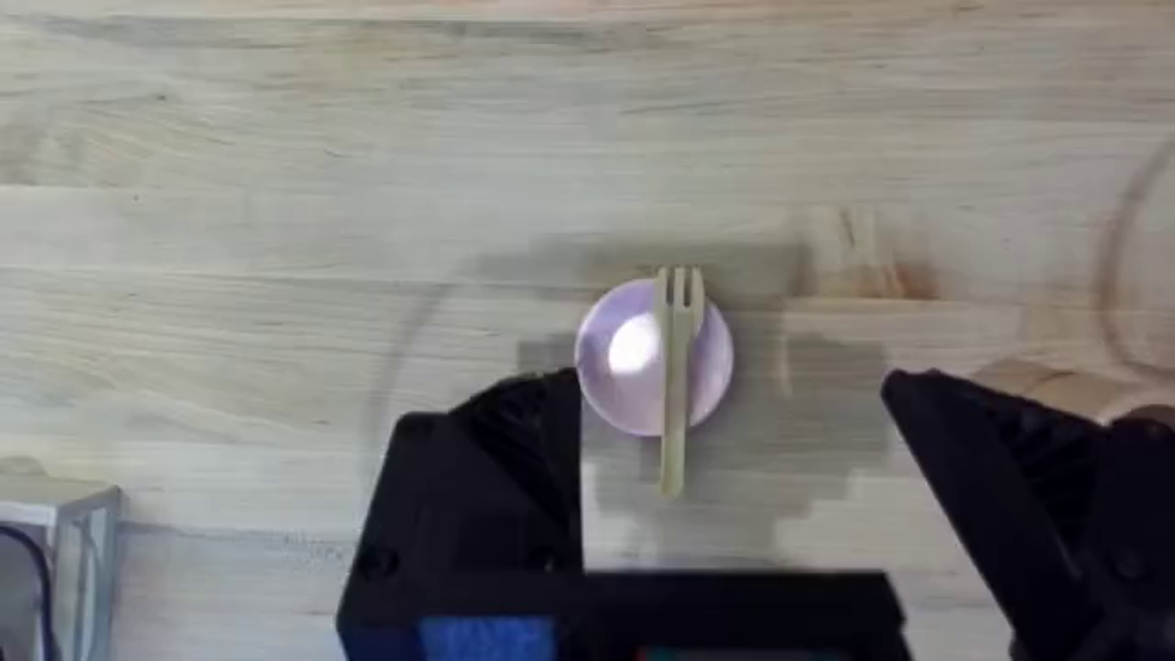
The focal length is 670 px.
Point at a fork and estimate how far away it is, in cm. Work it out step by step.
Location: (678, 375)
Endpoints: (681, 267), (681, 494)
Size in pixels = 494 - 267 = 227 px
True size ≈ 11.6 cm
Depth = focal length · true size / size in pixels = 670 · 11.6 / 227 = 34.2 cm
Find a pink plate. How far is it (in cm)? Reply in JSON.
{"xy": [625, 358], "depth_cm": 34.4}
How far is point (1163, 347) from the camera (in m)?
0.333
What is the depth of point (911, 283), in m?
0.340
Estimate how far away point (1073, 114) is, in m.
0.333
